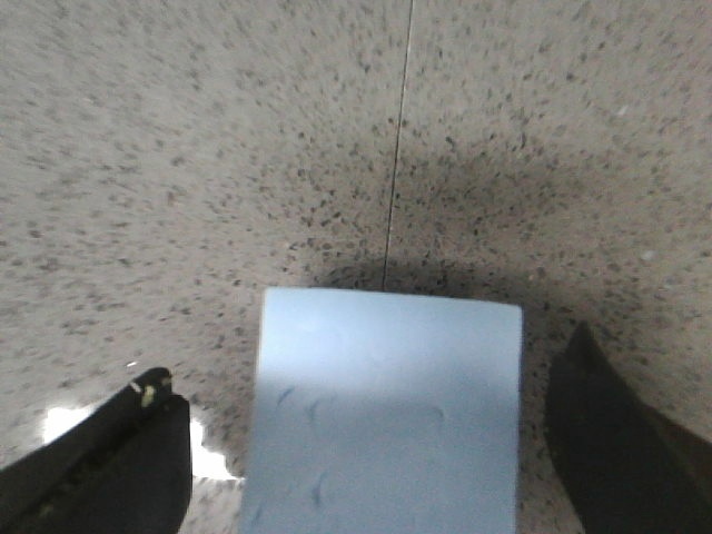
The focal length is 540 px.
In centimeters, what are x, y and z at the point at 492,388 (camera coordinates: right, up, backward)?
(2.9, -2.9, -11.9)

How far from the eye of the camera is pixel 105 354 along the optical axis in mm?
177

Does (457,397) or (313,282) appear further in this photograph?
(313,282)

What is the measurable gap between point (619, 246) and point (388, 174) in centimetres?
8.1

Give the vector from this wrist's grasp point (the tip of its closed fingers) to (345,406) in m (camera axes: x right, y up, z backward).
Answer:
(-0.004, -0.001, -0.001)

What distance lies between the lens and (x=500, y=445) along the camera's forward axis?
0.382 ft

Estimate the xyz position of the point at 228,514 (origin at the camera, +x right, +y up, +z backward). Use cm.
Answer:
(-4.0, -7.9, -16.8)

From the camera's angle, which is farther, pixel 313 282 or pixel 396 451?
pixel 313 282

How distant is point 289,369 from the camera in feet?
0.390

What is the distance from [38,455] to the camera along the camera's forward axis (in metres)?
0.082

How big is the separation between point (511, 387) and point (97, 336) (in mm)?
132

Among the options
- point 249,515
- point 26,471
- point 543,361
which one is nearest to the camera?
point 26,471

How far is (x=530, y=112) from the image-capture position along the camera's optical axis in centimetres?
19.3

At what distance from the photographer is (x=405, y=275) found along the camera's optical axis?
7.16 inches

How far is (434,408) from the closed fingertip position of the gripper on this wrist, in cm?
1.5

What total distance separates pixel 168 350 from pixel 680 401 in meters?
0.165

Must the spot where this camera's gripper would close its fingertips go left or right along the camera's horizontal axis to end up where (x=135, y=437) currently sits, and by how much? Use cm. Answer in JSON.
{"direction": "left", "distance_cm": 3.9}

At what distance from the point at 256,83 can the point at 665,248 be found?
152 millimetres

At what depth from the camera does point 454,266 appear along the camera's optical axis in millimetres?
183

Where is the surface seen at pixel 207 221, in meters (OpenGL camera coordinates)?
(-0.052, 0.011, -0.185)

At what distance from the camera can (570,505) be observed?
0.170 meters

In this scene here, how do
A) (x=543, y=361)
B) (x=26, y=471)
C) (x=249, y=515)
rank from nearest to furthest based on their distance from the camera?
(x=26, y=471) → (x=249, y=515) → (x=543, y=361)

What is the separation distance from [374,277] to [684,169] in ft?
0.373

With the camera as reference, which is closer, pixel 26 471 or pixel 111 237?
pixel 26 471

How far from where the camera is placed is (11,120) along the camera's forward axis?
0.191 metres

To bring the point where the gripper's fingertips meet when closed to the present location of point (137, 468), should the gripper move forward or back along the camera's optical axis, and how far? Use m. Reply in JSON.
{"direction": "back", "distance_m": 0.023}

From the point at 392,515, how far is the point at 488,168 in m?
0.119
